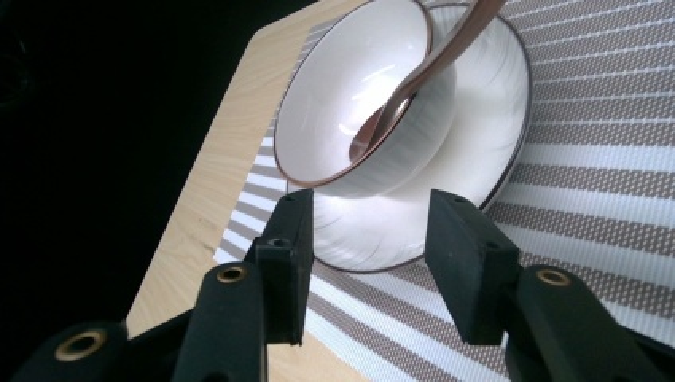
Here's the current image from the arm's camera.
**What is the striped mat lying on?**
A light wooden surface

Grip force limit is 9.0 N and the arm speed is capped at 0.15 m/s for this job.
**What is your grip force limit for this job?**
My grip force limit is 9.0 N.

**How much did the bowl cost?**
Can't tell from the photo

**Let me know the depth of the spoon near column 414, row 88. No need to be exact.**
About 14 cm.

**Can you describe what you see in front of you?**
My dark gripper fingers are in front of a white, brown-rimmed bowl holding a brown utensil, set on a white dish on a grey-and-white striped mat over a light wooden surface.

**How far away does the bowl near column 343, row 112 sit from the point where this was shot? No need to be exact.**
About 23 cm.

